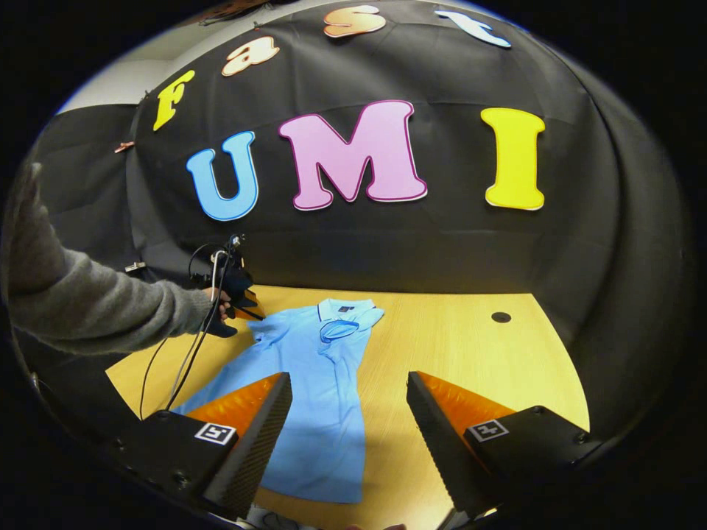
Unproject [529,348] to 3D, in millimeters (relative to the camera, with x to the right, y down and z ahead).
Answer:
(377, 195, 365)

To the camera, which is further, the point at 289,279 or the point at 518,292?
the point at 289,279

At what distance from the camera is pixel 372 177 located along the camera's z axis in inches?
22.01

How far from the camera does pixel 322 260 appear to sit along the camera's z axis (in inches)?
29.16

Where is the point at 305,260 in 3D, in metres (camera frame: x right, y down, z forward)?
(-0.154, -0.018, 0.755)

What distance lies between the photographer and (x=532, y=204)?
0.473m

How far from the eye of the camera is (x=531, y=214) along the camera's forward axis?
48.8 centimetres

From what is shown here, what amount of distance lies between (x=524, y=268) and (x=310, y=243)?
0.660m

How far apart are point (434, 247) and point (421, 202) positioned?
14.8 centimetres

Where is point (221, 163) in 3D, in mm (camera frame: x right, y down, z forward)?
(-403, -363, 583)

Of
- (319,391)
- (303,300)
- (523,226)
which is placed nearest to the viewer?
(319,391)

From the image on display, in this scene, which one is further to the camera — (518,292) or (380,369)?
(518,292)

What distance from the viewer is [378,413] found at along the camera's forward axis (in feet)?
0.986

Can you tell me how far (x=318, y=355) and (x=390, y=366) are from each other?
15.4 centimetres

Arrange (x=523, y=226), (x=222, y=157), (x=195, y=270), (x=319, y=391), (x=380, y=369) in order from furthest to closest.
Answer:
1. (x=195, y=270)
2. (x=222, y=157)
3. (x=523, y=226)
4. (x=380, y=369)
5. (x=319, y=391)

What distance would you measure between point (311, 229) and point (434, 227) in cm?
34.6

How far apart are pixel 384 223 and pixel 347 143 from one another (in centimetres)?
26.0

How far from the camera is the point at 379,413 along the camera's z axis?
300 millimetres

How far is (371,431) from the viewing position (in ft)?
0.865

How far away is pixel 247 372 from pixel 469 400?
45.5 cm

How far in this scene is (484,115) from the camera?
1.300ft

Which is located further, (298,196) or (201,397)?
(298,196)

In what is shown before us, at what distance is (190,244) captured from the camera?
0.788 metres
